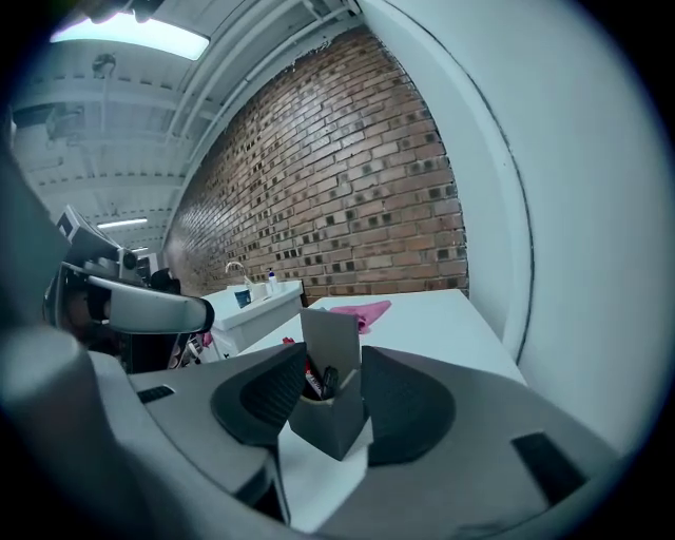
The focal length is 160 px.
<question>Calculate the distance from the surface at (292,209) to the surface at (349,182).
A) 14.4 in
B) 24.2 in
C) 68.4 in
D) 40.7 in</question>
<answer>A</answer>
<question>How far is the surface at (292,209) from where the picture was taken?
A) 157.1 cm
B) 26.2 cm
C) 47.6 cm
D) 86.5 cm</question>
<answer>D</answer>
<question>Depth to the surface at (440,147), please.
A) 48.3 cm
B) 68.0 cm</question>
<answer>A</answer>
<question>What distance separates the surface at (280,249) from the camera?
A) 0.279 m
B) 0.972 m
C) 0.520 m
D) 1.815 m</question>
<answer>B</answer>
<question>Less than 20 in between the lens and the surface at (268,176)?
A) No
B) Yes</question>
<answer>A</answer>
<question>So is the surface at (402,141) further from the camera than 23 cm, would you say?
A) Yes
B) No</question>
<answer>A</answer>
